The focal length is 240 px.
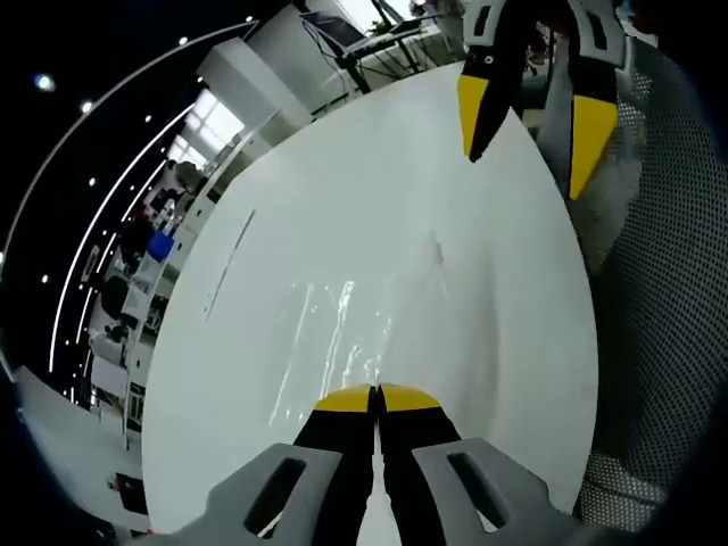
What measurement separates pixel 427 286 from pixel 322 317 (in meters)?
0.123

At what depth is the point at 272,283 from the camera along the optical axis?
365 mm

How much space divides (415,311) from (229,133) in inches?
231.31

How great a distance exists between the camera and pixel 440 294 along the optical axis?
0.207m

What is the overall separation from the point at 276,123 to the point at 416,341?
4.708m

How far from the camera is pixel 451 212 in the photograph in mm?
247

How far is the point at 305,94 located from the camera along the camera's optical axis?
378.8 centimetres

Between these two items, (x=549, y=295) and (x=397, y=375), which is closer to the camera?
(x=549, y=295)

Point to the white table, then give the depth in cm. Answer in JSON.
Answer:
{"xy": [374, 195], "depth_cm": 33.8}

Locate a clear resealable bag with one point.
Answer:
(336, 329)

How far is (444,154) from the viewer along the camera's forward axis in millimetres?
307

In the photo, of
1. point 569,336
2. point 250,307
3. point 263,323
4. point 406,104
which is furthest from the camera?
point 406,104

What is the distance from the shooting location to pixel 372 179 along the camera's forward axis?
1.200 ft

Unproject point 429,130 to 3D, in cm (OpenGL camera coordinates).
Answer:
(10.5, 25.7, -36.5)

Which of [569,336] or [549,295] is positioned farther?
[549,295]

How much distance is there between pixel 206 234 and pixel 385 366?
1152 millimetres

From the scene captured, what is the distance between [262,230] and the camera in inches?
20.04

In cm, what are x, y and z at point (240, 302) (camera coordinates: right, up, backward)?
(-24.0, -5.1, -39.9)

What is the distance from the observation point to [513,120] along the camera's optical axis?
0.268 meters
